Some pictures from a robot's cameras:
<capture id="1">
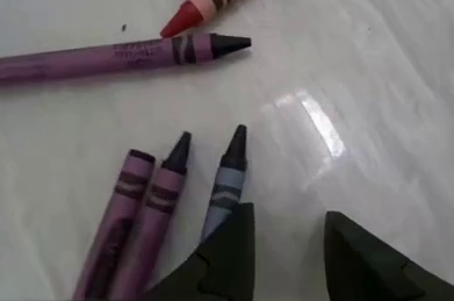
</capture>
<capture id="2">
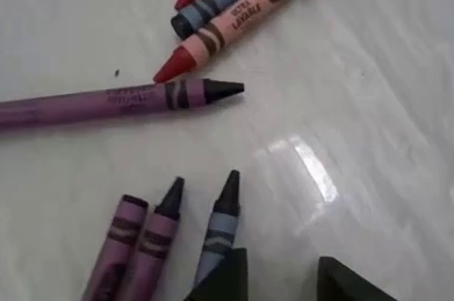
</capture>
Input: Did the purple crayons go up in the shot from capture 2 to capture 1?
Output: Yes
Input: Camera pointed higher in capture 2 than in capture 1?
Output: Yes
